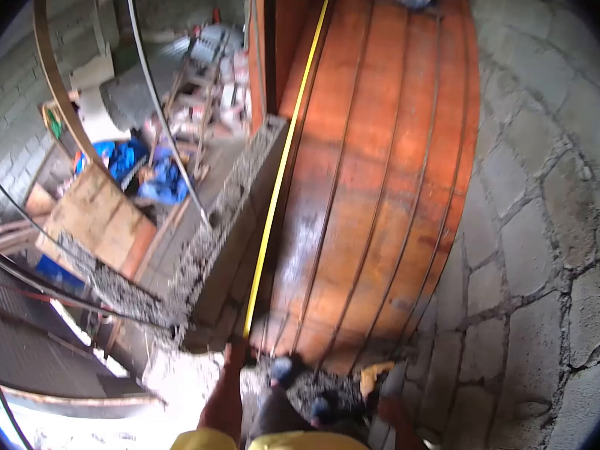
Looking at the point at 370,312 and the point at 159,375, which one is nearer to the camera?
the point at 370,312

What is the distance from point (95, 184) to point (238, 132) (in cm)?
248.5

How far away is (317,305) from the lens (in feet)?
3.535

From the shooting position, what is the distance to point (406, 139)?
86.6 cm

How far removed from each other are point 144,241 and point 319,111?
229.1 centimetres

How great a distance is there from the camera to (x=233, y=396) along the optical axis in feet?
1.360

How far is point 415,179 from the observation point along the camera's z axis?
884mm

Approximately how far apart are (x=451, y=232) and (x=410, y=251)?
22.1 cm

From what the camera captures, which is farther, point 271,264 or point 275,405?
point 271,264

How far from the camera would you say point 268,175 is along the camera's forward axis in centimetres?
80.3

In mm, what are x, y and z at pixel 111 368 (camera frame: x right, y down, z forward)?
(-2604, 1948, 1890)

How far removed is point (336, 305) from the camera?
1.051m

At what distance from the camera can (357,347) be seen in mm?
1092

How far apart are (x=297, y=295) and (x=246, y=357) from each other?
0.532 meters

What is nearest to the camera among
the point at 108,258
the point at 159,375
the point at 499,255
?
the point at 499,255

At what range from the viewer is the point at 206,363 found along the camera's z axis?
56.50 inches

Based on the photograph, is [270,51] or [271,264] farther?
[271,264]

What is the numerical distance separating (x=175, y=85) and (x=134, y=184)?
1.889m

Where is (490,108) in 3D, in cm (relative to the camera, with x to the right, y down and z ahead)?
(84.1, -52.2, 65.5)

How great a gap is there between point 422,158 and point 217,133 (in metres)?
3.387

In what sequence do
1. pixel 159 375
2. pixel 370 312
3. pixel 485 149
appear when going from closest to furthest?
pixel 485 149 < pixel 370 312 < pixel 159 375

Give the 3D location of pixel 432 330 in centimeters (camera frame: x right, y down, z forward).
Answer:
(61.0, 47.8, 84.7)

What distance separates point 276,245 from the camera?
1.091 m
